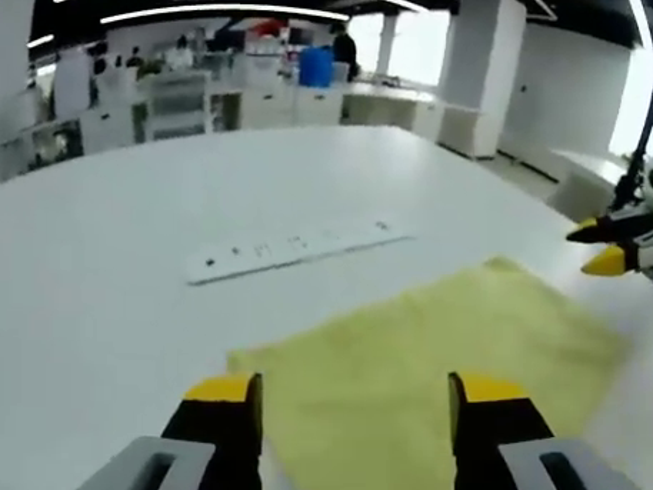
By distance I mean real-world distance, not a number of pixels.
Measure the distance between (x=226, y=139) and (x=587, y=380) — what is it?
836 millimetres

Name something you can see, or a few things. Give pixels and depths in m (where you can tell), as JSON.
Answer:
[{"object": "long white strip", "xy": [297, 247], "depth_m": 0.352}, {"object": "white desk", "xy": [72, 326]}, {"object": "yellow cloth", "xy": [436, 392], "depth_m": 0.200}]

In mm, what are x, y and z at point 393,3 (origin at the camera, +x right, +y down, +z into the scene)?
(1213, -4902, 4594)

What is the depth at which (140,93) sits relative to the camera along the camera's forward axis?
157.7 cm

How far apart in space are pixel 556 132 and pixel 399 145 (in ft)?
13.723

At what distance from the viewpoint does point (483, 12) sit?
9.007 ft

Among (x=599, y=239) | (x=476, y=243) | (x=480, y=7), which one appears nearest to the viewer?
(x=599, y=239)

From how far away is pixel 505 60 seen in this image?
3.025 meters

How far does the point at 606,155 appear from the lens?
2.649 meters

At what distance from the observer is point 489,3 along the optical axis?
2.611 m

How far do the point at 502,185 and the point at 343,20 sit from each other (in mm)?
6769

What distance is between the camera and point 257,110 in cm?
200.1

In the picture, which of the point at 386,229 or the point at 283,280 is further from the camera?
the point at 386,229

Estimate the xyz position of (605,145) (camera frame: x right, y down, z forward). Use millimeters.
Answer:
(3720, -1400, 2627)

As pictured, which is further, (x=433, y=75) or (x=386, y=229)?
(x=433, y=75)

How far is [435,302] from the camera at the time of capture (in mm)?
289

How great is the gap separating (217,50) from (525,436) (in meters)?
6.344

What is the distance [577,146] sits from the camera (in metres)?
3.013
